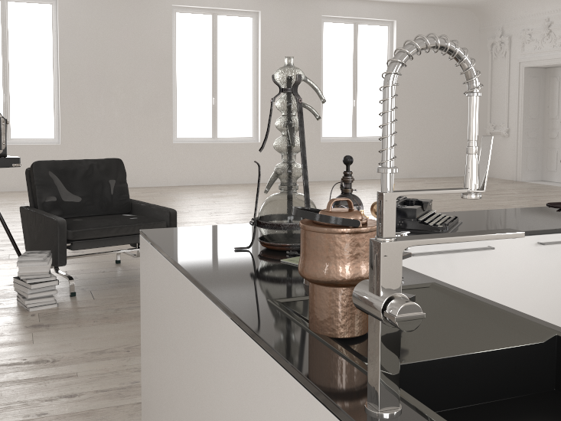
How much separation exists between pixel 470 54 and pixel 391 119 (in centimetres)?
1521

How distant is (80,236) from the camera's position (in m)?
5.02

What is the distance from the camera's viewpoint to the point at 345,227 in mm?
1351

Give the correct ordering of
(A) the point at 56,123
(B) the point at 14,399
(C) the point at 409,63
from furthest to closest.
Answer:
(C) the point at 409,63 > (A) the point at 56,123 > (B) the point at 14,399

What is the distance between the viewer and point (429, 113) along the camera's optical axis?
15017mm

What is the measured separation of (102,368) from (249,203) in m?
6.94

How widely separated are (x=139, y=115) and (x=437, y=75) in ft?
22.0

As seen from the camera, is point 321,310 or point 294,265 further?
point 294,265

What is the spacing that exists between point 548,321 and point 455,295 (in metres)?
1.29

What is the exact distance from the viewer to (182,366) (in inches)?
82.1

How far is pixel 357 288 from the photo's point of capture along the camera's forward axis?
108 centimetres

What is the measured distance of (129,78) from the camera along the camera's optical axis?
12.5 m

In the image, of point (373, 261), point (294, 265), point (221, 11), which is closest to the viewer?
point (373, 261)

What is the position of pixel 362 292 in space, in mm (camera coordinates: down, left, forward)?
(127, -128, 1066)

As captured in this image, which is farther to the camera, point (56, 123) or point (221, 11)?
point (221, 11)

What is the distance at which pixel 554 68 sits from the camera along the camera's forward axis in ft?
45.8

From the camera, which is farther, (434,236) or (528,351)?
(528,351)

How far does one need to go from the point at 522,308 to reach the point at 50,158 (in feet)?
35.6

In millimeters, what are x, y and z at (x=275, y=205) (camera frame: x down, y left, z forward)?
(-17, 18, 2252)

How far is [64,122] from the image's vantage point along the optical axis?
1222cm

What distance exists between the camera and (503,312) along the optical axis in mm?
1566

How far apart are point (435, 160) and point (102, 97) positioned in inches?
292

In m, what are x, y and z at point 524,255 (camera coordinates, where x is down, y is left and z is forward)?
(0.18, -0.98, 2.72)
